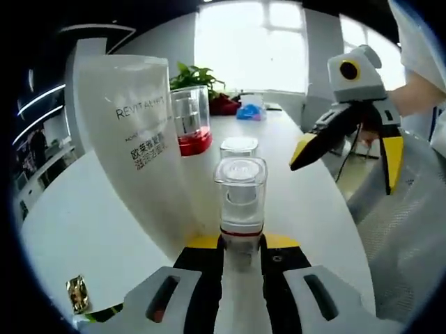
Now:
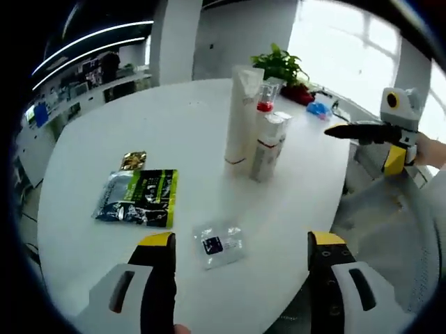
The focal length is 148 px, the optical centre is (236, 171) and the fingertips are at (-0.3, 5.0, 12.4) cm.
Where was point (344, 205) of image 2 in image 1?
[355, 210]
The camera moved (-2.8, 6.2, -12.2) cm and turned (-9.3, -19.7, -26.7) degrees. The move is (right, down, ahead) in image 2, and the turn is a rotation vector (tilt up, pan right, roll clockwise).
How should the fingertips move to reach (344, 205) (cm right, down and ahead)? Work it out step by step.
Same point in image 1: (355, 210)
Lens distortion: large, but it has little effect on this depth
Without the rotation = (355, 210) rotated by (9.3, 19.7, 26.7) degrees = (416, 275)
Shift in x = 416 - 344 = 72 px
Pixels from centre = 416 - 236 = 180 px
Depth = (focal length × move right - pixels from centre × move ahead) / shift = (148 × (-2.8) - 180 × (-12.2)) / 72 = (-414.4 - (-2196)) / 72 = 1781.6 / 72 = 24.7 cm
Right of the camera ≈ 22.9 cm
Down from the camera ≈ 7.2 cm
From the fingertips = (right, down, depth) - fingertips = (22.9, 7.2, 24.7) - (-0.3, 5.0, 12.4) = (23.2, 2.2, 12.3) cm
If I closed now, would that point be between the fingertips? no
